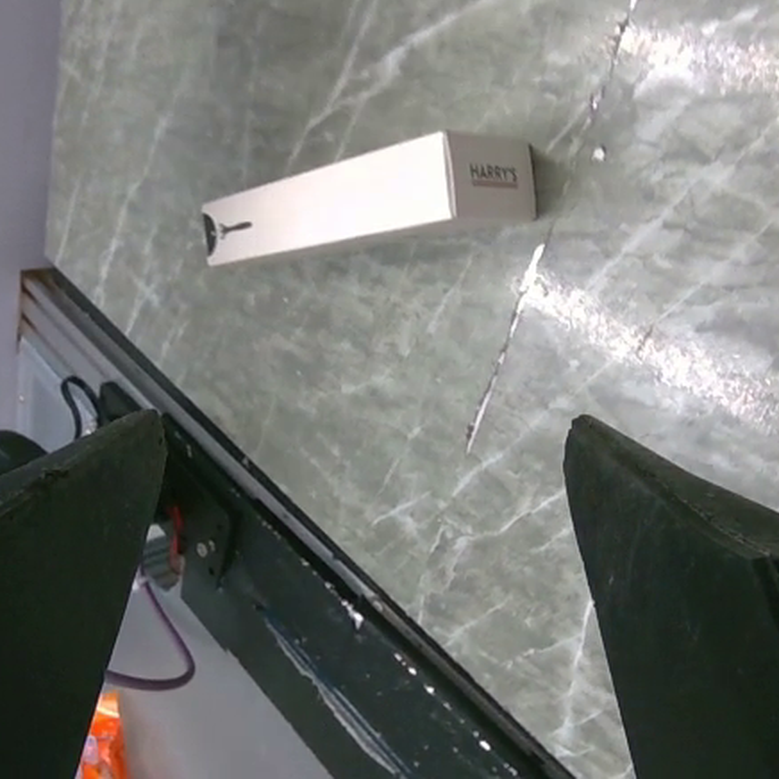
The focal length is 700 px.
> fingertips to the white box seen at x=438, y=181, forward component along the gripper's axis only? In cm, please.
Around 13 cm forward.
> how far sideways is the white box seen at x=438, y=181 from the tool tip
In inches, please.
About 1 in to the right.
